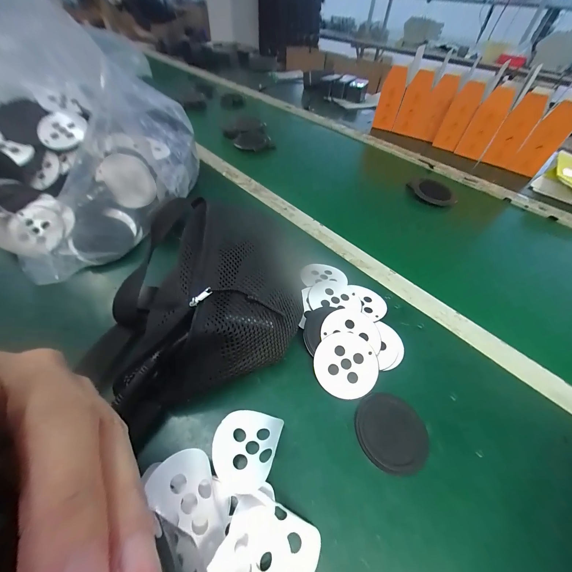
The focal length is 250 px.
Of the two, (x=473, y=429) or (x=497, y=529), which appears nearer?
(x=497, y=529)

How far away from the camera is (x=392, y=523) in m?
0.180

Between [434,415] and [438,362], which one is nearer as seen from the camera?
[434,415]

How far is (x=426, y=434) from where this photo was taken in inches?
8.56

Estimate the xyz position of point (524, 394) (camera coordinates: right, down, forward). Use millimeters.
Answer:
(240, 109, 247)

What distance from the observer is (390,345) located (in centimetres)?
26.6

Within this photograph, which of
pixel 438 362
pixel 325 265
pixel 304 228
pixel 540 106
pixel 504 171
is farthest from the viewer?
pixel 504 171

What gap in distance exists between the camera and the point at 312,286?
0.302m

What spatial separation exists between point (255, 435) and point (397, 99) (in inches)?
32.85

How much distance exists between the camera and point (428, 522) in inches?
7.12

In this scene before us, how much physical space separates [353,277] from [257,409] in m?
0.203

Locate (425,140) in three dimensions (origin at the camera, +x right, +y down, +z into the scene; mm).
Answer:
(380, -398, 672)

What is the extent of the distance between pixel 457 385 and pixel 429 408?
46 mm

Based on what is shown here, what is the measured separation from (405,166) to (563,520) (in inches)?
29.41

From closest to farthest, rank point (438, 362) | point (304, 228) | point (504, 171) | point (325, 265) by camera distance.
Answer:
1. point (438, 362)
2. point (325, 265)
3. point (304, 228)
4. point (504, 171)

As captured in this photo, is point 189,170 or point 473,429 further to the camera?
point 189,170

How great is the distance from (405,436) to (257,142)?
629 millimetres

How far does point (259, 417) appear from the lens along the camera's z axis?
0.214 meters

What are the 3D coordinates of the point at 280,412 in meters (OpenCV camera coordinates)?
(-0.005, 0.114, 0.222)

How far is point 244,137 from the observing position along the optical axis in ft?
2.017

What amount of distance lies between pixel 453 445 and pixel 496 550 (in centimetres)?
6.3

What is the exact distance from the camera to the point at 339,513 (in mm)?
181

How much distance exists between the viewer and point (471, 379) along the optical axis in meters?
0.258
